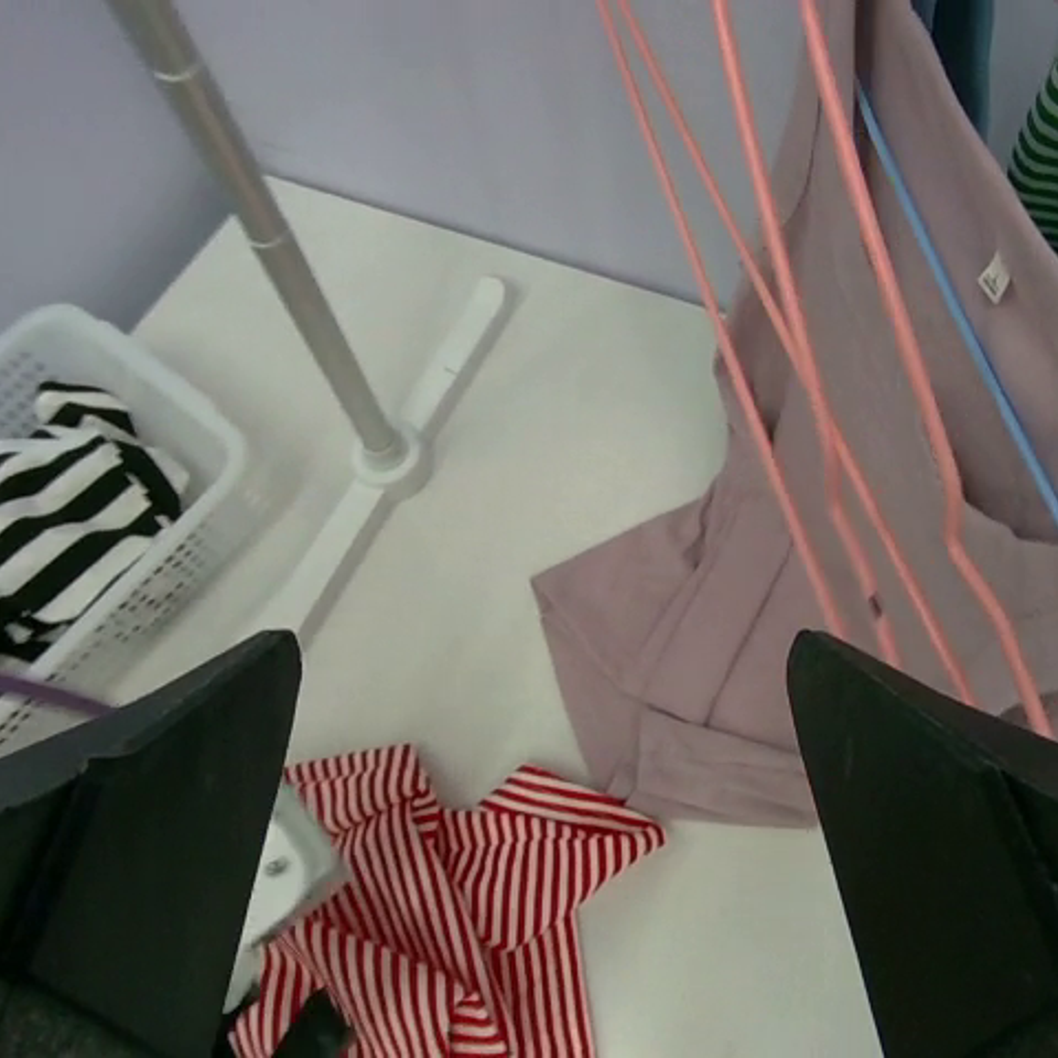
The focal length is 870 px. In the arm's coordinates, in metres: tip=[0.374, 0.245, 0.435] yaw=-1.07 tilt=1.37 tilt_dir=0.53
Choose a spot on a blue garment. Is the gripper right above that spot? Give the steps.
Blue garment: at (966, 45)
Spot straight below the gripper: (654, 902)
Gap right in the image ≈ 0.139 m
Gap up in the image ≈ 0.237 m
Image right, in the arm's axes = (cos(yaw), sin(yaw)) = (cos(-1.07), sin(-1.07)) = (0.480, -0.877)
Image up, in the arm's axes = (-sin(yaw), cos(yaw)) = (0.877, 0.480)
Move = gap right · image right + gap up · image up = 0.139 · (0.480, -0.877) + 0.237 · (0.877, 0.480) = (0.275, -0.008) m
Target = tip + move = (0.374, 0.245) + (0.275, -0.008) = (0.649, 0.237) m
Distance to move = √(0.275² + (-0.008)²) = 0.275 m
Lined up (within 0.02 m)? 0.275 ≥ 0.02, so no
